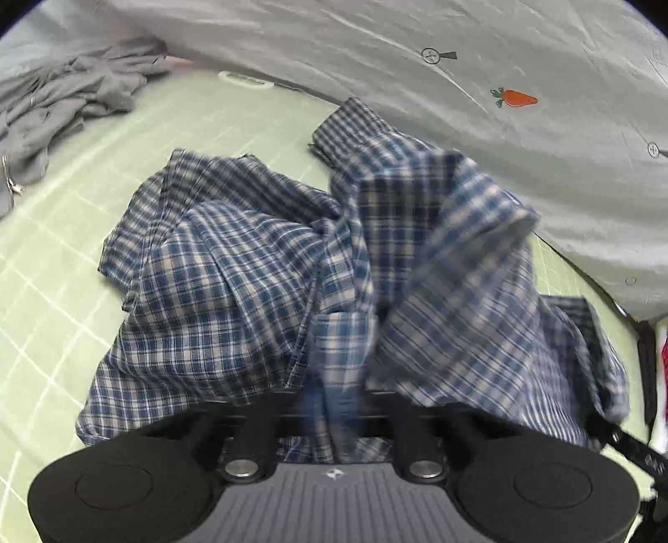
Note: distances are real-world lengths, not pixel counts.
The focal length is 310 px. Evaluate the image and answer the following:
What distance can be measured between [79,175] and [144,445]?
0.444m

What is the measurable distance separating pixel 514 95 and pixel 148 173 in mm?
555

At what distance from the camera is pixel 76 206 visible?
10.98 inches

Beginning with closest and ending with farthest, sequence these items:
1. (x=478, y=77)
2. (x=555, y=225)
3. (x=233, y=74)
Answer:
(x=478, y=77) → (x=233, y=74) → (x=555, y=225)

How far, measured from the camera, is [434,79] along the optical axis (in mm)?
378

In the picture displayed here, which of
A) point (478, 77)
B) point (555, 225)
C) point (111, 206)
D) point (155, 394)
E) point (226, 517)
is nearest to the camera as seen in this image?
point (226, 517)

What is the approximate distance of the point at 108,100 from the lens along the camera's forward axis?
12.14 inches

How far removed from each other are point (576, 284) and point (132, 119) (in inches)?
35.93

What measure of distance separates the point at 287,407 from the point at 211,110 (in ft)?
1.855

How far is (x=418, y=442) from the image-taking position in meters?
0.069

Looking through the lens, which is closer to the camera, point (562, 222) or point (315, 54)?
point (315, 54)

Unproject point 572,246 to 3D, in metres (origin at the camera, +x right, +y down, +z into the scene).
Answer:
(0.477, -0.111, 0.493)

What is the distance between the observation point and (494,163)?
44.9cm

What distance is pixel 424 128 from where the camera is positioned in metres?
0.443

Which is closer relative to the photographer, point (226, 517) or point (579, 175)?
point (226, 517)

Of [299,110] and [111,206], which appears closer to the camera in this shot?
[111,206]

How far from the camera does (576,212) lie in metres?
0.449

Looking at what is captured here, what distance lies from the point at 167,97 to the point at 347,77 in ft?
1.082

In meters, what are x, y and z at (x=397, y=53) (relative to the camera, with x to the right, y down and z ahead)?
(0.094, -0.377, 0.359)

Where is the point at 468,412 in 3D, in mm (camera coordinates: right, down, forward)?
(40, 34, 85)

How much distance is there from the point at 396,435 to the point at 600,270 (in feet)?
2.239

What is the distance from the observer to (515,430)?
70 mm

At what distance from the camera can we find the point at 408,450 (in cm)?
6.6
